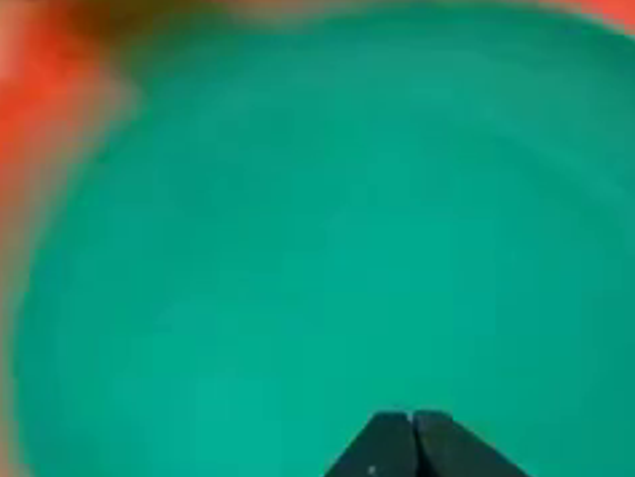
- Depth to the surface at (x=71, y=365), please. (in cm)
= 26.8
- which of the surface at (x=604, y=376) and the surface at (x=604, y=138) does the camera see from farther away
= surface at (x=604, y=138)
- Distance from camera: which is greater, the surface at (x=497, y=199) or the surface at (x=79, y=49)?
= surface at (x=79, y=49)
- Let me know the depth of the surface at (x=574, y=76). (in cm)
= 29.8
- The surface at (x=97, y=296) is how far from the camera in cm?
= 28.4
- Distance of the surface at (x=79, y=49) relative to the surface at (x=97, y=296) in cm?
= 14.5
- From the surface at (x=604, y=376), how far is the surface at (x=574, y=76) in cm?
= 10.8
